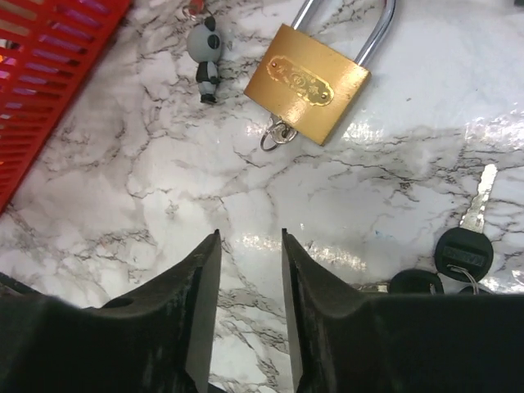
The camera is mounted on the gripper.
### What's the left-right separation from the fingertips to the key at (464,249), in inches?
right: 4.5

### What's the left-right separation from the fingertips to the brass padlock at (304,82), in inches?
right: 1.2

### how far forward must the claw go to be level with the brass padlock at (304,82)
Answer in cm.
9.7

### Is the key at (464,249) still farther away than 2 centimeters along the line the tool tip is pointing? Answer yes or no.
No

